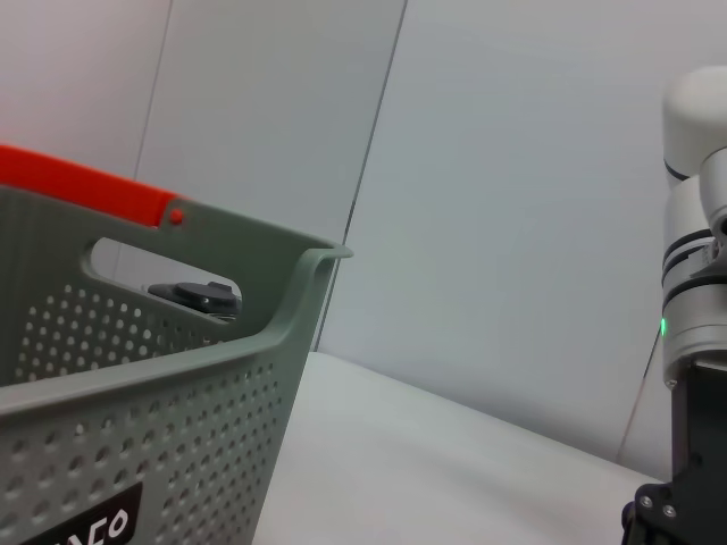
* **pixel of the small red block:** no small red block in view
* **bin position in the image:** [172, 387]
